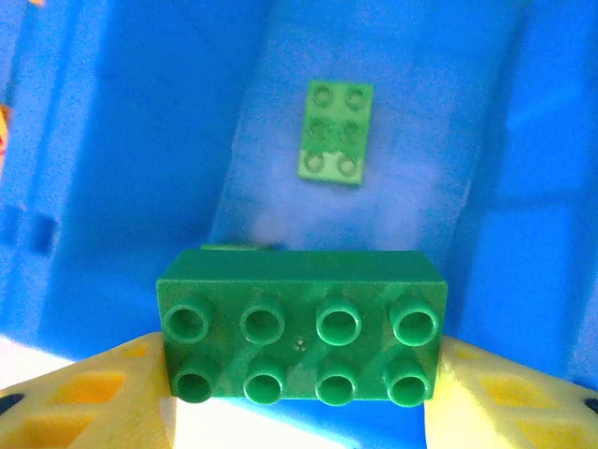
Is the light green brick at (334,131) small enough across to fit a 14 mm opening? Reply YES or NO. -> NO
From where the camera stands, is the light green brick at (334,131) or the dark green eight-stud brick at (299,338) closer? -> the dark green eight-stud brick
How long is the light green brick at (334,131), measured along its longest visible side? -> 49 mm
